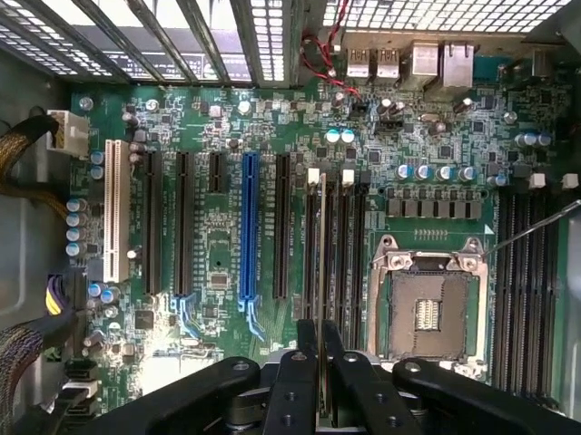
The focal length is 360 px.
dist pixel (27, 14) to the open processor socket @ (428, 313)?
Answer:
About 0.259 meters apart.
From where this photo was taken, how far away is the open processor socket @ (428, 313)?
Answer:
0.230 meters, roughly.
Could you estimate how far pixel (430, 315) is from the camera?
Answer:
Pixel (430, 315) sits about 0.230 meters away.
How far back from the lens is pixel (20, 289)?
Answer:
It's roughly 0.197 meters from the lens.
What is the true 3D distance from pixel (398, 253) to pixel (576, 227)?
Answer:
My estimate is 0.117 meters.
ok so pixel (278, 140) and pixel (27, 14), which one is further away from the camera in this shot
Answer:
Pixel (278, 140) is more distant.
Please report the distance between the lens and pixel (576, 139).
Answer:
The depth is 0.225 meters.
